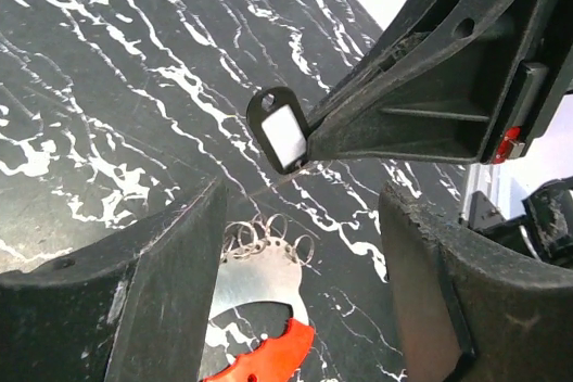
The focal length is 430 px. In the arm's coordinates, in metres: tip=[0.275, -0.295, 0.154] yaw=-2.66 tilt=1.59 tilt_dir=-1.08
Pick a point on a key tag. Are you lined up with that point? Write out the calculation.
Key tag: pixel (276, 118)
Spot straight below the gripper: (137, 302)
Error right in the image ≈ -0.010 m, ignoring height (the point only appears right of the landing spot because of the viewpoint)
Error up in the image ≈ 0.031 m
Image right, in the arm's axes = (cos(yaw), sin(yaw)) = (cos(-2.66), sin(-2.66)) = (-0.886, -0.463)
Image up, in the arm's axes = (-sin(yaw), cos(yaw)) = (0.463, -0.886)
Move = error right × image right + error up × image up = -0.010 × (-0.886, -0.463) + 0.031 × (0.463, -0.886) = (0.023, -0.023) m
Goal = tip + move = (0.275, -0.295) + (0.023, -0.023) = (0.298, -0.318) m
Length of the move = √(0.023² + (-0.023)²) = 0.033 m
Lined up (within 0.02 m)? 0.033 ≥ 0.02, so no
